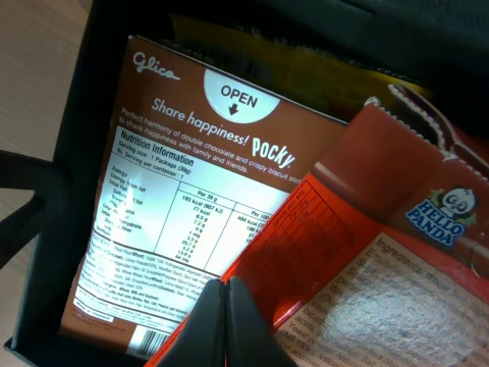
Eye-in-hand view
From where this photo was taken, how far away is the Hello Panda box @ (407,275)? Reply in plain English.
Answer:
The depth of the Hello Panda box @ (407,275) is 3.8in.
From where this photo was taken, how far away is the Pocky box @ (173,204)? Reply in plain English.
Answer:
The depth of the Pocky box @ (173,204) is 4.6in.
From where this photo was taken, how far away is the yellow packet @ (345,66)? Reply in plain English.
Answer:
The depth of the yellow packet @ (345,66) is 5.3in.
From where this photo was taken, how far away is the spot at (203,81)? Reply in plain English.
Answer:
The depth of the spot at (203,81) is 4.0in.
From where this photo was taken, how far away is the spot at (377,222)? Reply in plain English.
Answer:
The depth of the spot at (377,222) is 3.7in.
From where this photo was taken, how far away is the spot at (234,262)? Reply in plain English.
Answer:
The depth of the spot at (234,262) is 4.8in.
